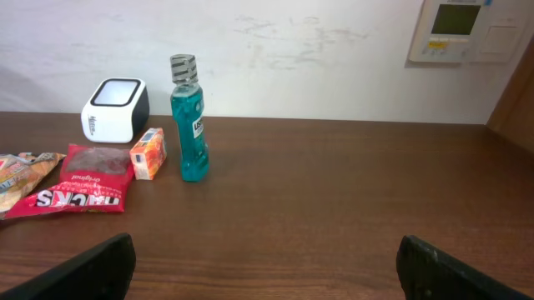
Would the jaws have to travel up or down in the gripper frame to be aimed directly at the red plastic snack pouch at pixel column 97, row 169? Down
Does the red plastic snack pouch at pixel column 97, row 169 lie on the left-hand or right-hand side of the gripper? Left
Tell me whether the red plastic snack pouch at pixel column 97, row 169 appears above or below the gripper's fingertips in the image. Above
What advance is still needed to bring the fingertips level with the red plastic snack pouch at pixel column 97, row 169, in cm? 24.8 cm
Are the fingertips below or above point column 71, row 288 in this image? Above
